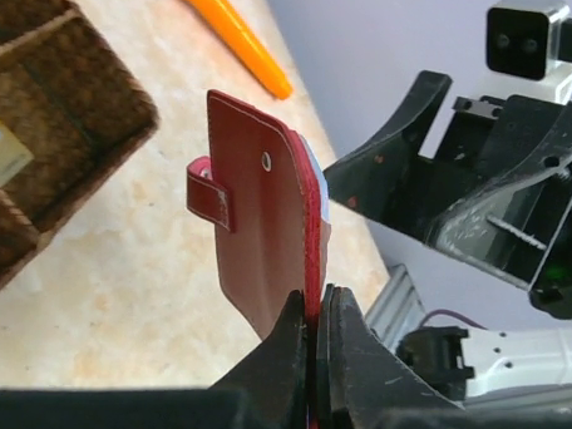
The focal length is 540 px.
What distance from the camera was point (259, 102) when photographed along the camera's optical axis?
0.72 m

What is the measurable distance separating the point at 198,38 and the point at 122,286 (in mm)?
338

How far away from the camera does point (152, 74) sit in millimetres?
559

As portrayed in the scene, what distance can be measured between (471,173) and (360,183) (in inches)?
2.66

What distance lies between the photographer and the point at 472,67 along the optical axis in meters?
0.78

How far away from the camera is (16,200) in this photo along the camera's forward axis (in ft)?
1.28

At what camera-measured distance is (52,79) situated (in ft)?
1.43

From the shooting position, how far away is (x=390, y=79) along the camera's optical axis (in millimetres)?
845

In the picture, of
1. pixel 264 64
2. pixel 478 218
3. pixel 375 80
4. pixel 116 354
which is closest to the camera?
pixel 478 218

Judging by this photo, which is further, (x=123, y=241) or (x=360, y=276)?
(x=360, y=276)

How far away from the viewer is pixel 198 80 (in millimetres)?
621

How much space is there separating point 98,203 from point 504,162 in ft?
1.03

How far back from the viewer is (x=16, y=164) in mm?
399

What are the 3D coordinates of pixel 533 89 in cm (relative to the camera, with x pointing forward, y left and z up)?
(31.9, -15.0, 7.5)

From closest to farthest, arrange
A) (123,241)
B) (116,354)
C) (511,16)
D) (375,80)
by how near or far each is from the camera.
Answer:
(511,16), (116,354), (123,241), (375,80)

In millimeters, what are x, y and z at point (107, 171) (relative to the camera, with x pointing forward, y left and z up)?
(375, 120, 29)

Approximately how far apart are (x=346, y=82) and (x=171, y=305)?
0.53 meters

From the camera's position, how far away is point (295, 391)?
0.271 feet

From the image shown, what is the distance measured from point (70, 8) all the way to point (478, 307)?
761mm

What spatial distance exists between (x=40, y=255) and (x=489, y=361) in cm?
44.6

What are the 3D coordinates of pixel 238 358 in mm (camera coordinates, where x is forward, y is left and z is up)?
(524, 45, -139)

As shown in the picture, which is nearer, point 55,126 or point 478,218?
point 478,218

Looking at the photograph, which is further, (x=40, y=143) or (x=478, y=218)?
(x=40, y=143)
